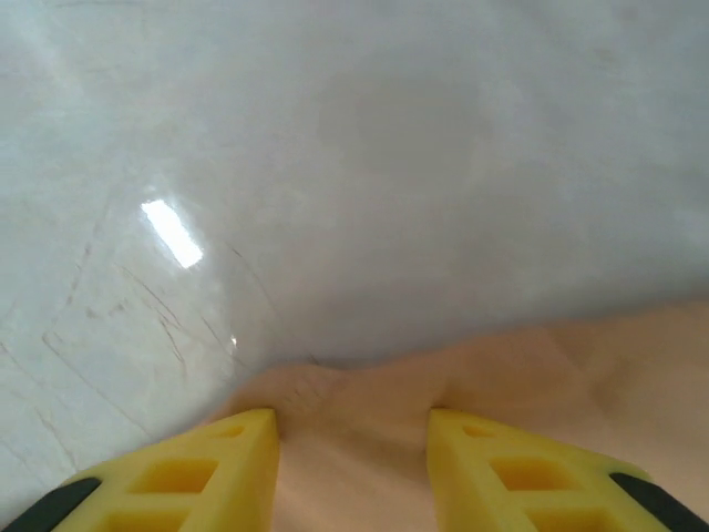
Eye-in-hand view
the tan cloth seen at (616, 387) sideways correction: right by 0.055 m
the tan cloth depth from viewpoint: 0.090 m
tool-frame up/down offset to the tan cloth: up by 0.010 m
